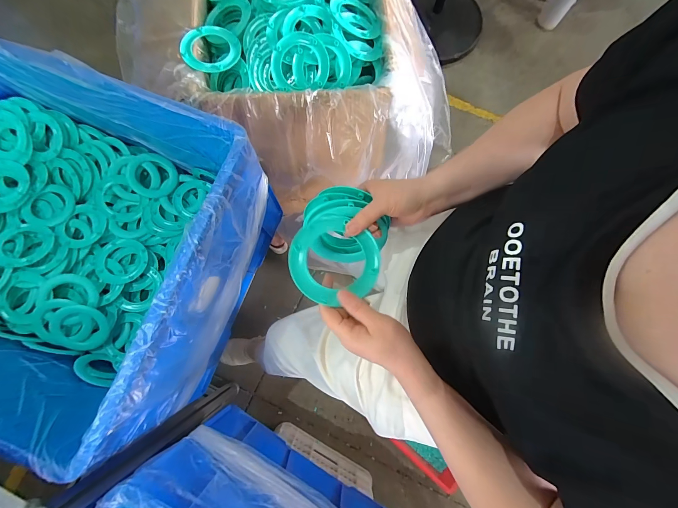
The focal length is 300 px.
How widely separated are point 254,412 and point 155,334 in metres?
0.752

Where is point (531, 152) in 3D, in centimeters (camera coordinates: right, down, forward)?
(22.5, -11.9, 34.8)

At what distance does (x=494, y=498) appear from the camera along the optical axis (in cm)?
26.7

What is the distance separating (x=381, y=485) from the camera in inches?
38.29

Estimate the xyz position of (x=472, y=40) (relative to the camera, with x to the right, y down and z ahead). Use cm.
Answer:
(58.2, -93.3, 129.7)

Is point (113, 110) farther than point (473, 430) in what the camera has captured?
Yes

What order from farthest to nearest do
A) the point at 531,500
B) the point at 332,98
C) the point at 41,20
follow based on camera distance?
the point at 41,20 > the point at 332,98 > the point at 531,500

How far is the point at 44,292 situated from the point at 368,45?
823 mm

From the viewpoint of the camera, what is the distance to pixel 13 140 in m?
0.682

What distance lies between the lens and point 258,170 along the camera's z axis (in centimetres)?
56.3

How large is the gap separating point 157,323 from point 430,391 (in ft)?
1.198

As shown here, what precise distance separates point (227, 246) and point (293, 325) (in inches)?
7.77

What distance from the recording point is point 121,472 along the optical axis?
19.57 inches

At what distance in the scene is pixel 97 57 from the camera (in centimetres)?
156.7

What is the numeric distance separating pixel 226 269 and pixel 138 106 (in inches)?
12.43

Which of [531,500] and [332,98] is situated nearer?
[531,500]

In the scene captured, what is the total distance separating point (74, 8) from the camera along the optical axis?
1.411 meters

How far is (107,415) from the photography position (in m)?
0.391

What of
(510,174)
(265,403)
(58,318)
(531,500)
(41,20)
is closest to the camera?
(531,500)

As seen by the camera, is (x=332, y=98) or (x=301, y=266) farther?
(x=332, y=98)

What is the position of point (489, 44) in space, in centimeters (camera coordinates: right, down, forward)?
(66.4, -92.6, 131.0)

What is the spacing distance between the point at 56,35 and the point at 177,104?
69.84 inches

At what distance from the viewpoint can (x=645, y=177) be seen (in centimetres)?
17.4
